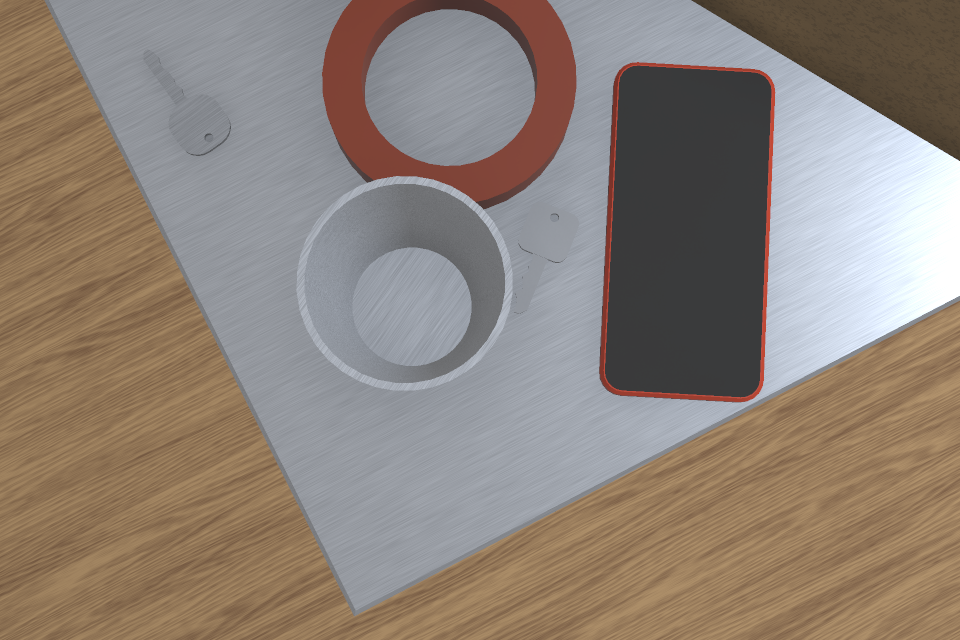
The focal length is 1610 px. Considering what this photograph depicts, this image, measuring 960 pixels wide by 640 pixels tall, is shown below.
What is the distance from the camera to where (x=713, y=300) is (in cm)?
70.4

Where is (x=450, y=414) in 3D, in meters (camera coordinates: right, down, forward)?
(-0.013, 0.041, 0.706)

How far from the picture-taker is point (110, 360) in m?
1.44

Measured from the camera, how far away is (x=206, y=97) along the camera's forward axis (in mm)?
716

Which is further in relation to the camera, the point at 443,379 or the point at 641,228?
the point at 641,228

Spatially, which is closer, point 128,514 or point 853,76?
point 853,76

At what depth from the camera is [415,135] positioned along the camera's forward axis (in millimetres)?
718

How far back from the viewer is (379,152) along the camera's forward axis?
27.27 inches

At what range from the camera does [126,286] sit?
1444 mm

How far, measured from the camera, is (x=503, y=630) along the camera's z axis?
1.42 metres

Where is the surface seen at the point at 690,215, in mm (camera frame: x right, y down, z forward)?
(92, -46, 707)

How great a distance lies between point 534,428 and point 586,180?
0.369 ft

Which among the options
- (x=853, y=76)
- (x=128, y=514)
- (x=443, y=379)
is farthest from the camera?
(x=128, y=514)

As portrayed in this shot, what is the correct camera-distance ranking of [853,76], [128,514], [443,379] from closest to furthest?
[443,379] < [853,76] < [128,514]

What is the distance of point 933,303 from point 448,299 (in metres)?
0.21

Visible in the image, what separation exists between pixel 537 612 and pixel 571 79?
2.654ft

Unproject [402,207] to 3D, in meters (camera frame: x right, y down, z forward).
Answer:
(-0.031, -0.045, 0.652)

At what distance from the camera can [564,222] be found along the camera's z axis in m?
0.71

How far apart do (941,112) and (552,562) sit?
32.09 inches

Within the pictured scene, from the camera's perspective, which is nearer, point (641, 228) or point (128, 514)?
point (641, 228)

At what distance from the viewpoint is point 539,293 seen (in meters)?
0.71

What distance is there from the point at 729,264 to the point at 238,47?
0.24m

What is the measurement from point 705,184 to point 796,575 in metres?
0.79
